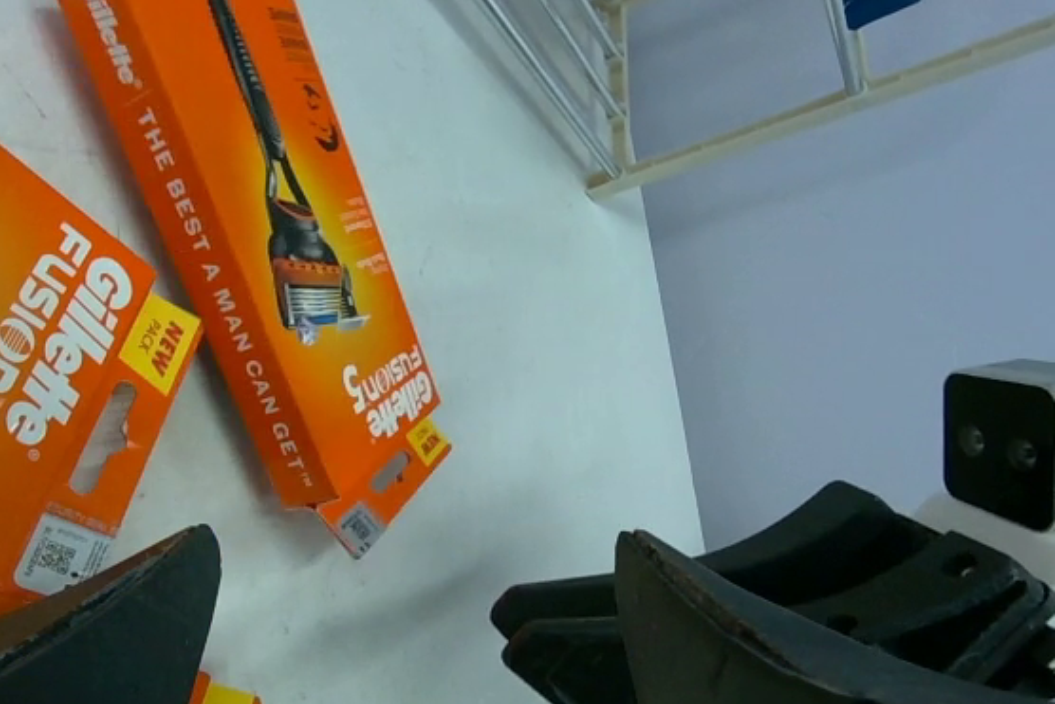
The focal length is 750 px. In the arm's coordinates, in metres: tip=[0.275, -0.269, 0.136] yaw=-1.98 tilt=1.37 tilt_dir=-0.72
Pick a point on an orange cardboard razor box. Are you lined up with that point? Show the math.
Orange cardboard razor box: at (209, 82)
Going straight down, the gripper lands at: (88, 585)
Error right in the picture ≈ -0.007 m, after correcting for the viewing angle (in raw pixels, the point is right of the landing spot)
Error up in the picture ≈ 0.157 m
Picture right, in the arm's axes = (cos(yaw), sin(yaw)) = (cos(-1.98), sin(-1.98)) = (-0.398, -0.917)
Picture up, in the arm's axes = (-sin(yaw), cos(yaw)) = (0.917, -0.398)
Move = error right × picture right + error up × picture up = -0.007 × (-0.398, -0.917) + 0.157 × (0.917, -0.398) = (0.147, -0.056) m
Target = tip + move = (0.275, -0.269) + (0.147, -0.056) = (0.422, -0.325) m
Length of the move = √(0.147² + (-0.056)²) = 0.157 m
Lined up (within 0.02 m)? 0.157 ≥ 0.02, so no
